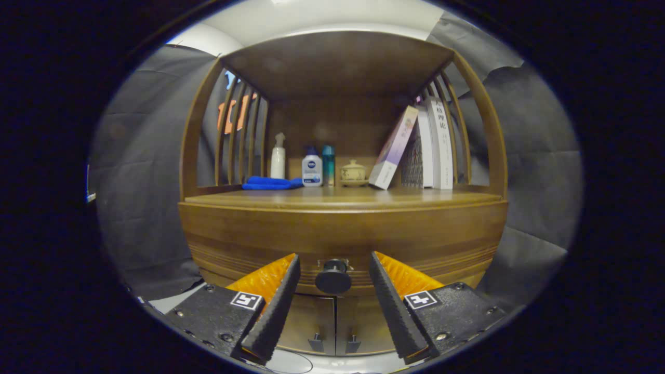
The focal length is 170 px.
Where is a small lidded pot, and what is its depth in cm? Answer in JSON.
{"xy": [353, 173], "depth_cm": 44.7}
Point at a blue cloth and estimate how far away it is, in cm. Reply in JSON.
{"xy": [270, 183], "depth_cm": 40.0}
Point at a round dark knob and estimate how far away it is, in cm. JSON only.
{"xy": [334, 277], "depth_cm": 14.2}
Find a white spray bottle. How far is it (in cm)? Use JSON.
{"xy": [278, 162], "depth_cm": 49.2}
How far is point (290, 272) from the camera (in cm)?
11.1
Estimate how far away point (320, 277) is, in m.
0.143
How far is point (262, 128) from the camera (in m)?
0.505
